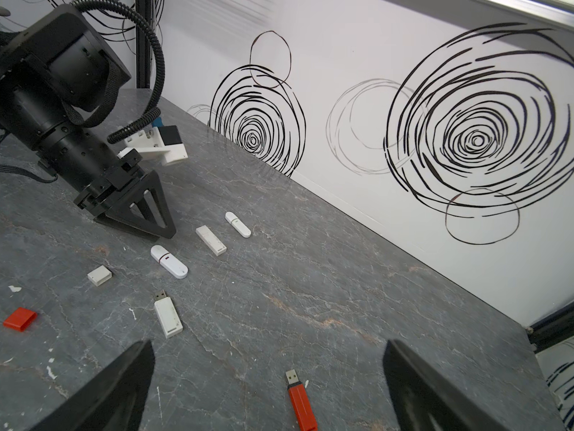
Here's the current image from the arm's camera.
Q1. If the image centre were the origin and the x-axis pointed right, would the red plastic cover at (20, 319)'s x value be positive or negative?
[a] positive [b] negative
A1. [b] negative

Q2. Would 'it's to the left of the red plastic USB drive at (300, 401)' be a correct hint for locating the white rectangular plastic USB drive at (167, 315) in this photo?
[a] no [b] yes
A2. [b] yes

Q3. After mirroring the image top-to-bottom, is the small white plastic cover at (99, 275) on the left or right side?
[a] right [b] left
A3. [b] left

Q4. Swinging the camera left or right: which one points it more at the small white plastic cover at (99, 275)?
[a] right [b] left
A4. [b] left

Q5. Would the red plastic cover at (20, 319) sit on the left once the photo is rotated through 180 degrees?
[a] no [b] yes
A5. [a] no

